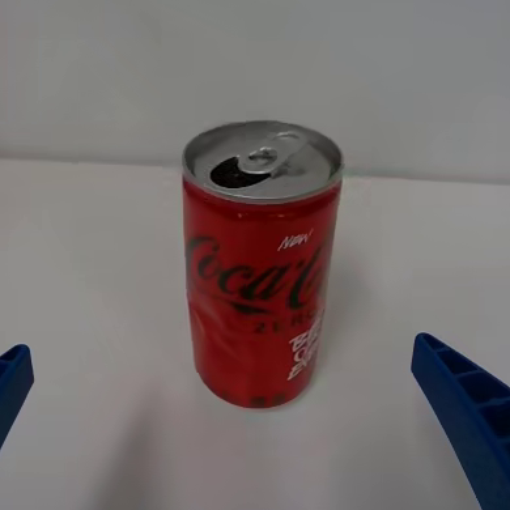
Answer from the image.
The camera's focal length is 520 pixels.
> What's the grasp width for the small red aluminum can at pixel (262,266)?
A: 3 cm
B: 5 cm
B: 5 cm
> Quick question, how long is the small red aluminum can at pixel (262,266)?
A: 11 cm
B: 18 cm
A: 11 cm
